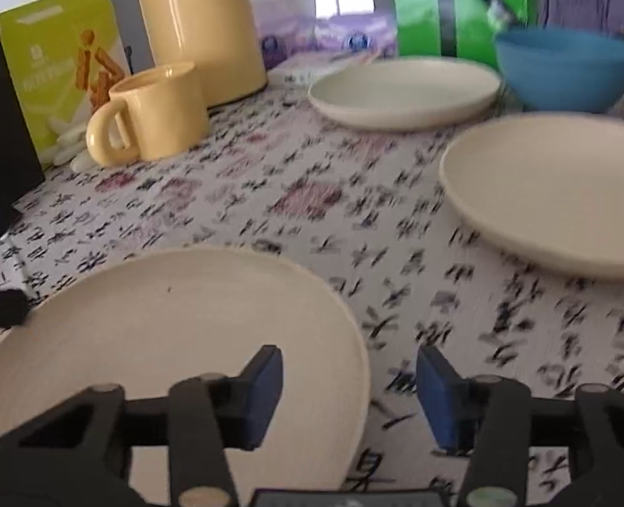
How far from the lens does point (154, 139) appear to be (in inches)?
18.34

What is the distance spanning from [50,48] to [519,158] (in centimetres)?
54.3

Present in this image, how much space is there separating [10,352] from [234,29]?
47.6 centimetres

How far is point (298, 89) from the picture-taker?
601 mm

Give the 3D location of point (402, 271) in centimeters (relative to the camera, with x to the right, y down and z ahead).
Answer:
(5.0, 1.0, 27.1)

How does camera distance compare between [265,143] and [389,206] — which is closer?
[389,206]

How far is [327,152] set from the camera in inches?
16.57

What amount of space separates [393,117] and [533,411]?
37.0 cm

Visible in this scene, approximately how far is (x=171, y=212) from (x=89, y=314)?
137 mm

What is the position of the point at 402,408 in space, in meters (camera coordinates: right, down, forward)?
(0.037, 0.065, 0.195)

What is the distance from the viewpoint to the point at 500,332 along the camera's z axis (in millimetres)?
220

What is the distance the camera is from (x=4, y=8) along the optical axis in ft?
6.726

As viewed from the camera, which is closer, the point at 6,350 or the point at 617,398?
the point at 617,398

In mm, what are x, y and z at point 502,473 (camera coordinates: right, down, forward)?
(26, 32, 61)

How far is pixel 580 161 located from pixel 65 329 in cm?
37.5

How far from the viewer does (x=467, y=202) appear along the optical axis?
0.308m

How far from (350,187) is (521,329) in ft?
0.598

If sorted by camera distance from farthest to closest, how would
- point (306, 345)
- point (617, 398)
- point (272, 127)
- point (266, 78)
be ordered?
1. point (266, 78)
2. point (272, 127)
3. point (306, 345)
4. point (617, 398)

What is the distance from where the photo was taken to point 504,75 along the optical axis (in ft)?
1.410

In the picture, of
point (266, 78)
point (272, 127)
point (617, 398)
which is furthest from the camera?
point (266, 78)

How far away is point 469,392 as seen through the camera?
9.2 cm

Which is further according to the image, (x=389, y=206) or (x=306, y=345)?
(x=389, y=206)

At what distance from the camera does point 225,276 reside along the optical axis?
0.261 metres
